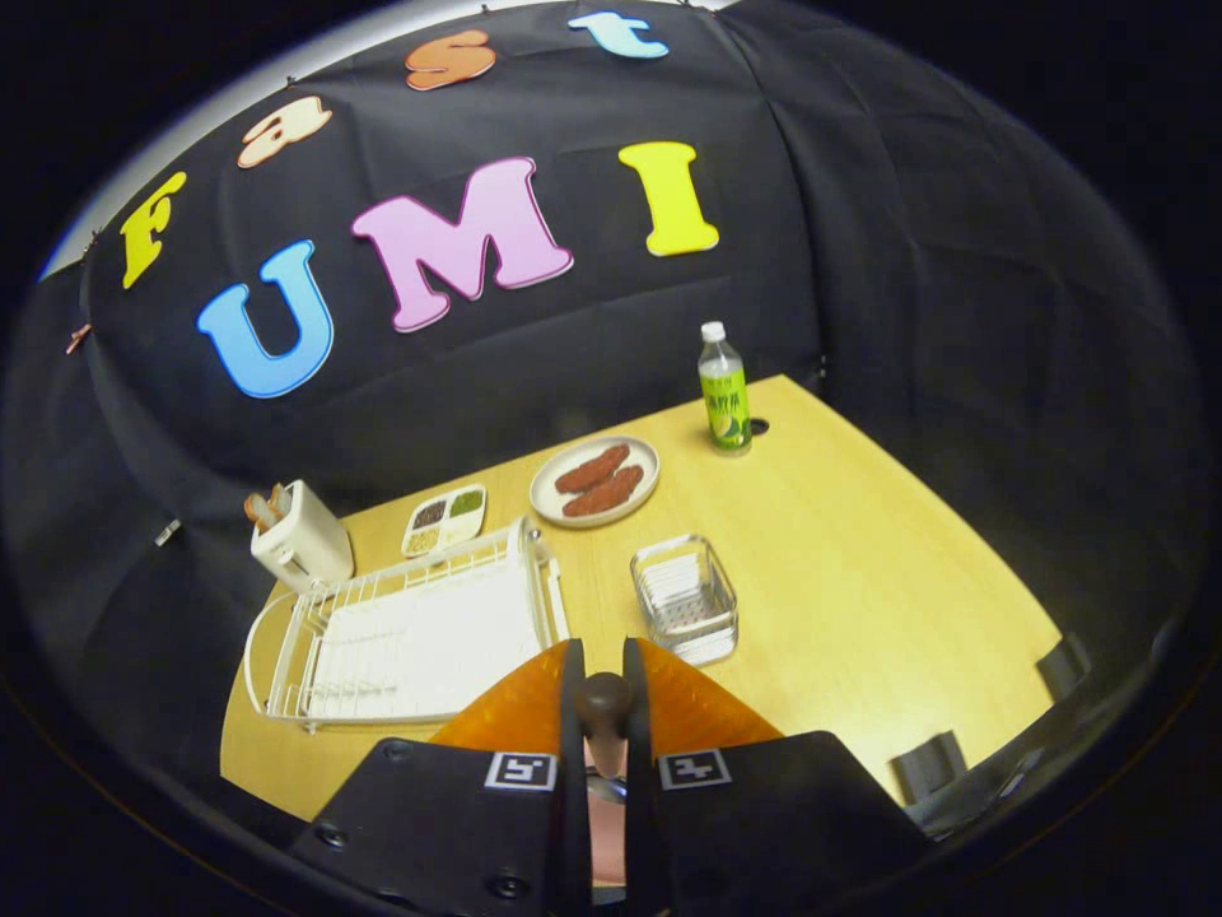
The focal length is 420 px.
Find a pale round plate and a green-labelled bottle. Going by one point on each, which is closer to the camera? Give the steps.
Pale round plate: pixel (549, 501), depth: about 59.3 cm
Green-labelled bottle: pixel (718, 361), depth: about 50.0 cm
Compare the depths: 50.0 < 59.3
Answer: green-labelled bottle
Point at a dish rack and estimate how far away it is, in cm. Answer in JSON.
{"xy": [401, 641], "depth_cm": 45.1}
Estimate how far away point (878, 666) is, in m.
0.270
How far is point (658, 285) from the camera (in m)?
0.721
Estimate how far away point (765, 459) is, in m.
0.551
